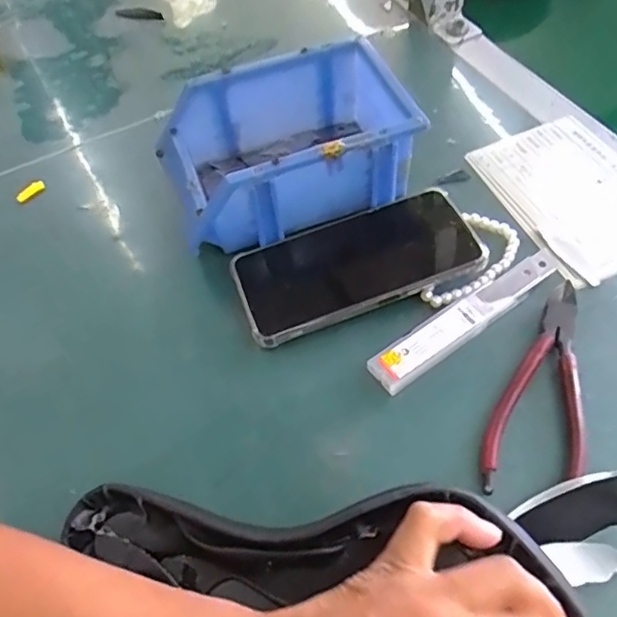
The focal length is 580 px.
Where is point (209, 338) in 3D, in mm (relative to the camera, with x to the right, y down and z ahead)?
(-70, 22, 413)

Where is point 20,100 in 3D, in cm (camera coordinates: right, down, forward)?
(-29.3, -21.2, 58.8)

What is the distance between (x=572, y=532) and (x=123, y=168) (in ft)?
1.412

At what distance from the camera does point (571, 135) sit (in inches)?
18.93

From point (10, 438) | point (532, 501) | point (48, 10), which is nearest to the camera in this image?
point (532, 501)

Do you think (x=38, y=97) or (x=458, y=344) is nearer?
(x=458, y=344)

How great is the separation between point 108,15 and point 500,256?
1.789 feet

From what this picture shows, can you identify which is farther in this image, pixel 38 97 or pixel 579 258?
pixel 38 97

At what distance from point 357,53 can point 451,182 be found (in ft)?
0.413

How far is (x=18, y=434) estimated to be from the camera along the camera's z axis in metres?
0.413

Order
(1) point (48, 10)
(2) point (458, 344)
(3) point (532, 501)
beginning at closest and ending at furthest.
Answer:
1. (3) point (532, 501)
2. (2) point (458, 344)
3. (1) point (48, 10)

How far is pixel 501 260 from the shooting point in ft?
1.323

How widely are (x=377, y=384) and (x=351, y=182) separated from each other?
0.486ft

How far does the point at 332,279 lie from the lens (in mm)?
485

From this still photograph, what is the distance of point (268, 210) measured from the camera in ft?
1.321

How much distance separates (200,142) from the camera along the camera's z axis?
1.536 ft

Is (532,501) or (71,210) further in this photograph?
(71,210)

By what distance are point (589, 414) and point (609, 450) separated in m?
0.023

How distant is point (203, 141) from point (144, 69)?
0.186 meters

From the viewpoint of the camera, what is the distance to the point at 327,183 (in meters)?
0.407

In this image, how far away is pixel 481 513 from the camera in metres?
0.254

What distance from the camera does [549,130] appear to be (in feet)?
1.604

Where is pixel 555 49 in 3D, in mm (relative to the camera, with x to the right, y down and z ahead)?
(408, -428, 955)
